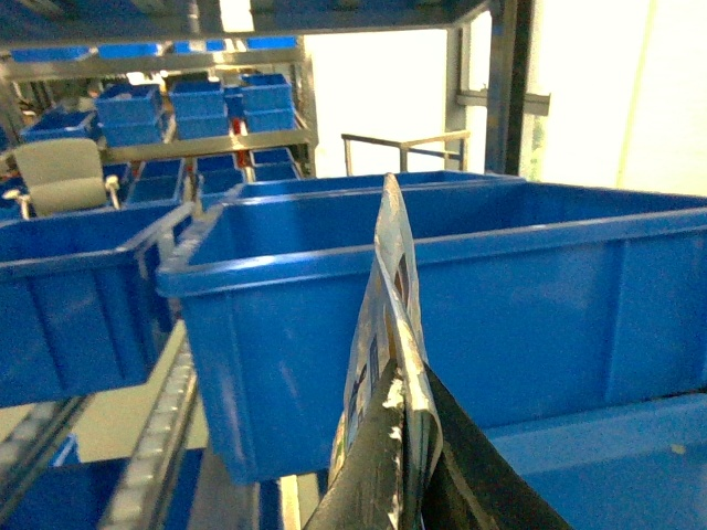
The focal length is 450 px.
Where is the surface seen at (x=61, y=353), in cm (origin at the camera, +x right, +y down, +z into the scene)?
(-34.6, 9.2, 50.7)

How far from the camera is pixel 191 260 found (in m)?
0.312

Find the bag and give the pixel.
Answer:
[386,254]

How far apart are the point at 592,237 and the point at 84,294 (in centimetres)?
50.4

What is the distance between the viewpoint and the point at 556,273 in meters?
0.326

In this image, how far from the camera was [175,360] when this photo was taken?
606mm

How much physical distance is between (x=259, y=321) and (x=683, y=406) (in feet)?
1.125

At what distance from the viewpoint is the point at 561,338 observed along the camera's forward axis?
345mm

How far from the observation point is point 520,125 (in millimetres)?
790

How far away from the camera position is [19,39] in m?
0.708

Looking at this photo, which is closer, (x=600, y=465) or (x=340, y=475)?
(x=340, y=475)

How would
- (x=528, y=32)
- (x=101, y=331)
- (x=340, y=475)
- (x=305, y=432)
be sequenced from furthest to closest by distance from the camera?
(x=528, y=32), (x=101, y=331), (x=305, y=432), (x=340, y=475)

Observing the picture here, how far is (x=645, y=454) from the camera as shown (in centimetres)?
34.6

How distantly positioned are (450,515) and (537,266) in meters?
0.279

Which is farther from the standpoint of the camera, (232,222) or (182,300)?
(232,222)

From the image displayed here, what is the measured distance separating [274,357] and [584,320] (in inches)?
9.32

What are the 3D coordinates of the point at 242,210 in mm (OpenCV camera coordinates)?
(-161, -85, 593)

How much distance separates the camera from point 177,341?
672mm
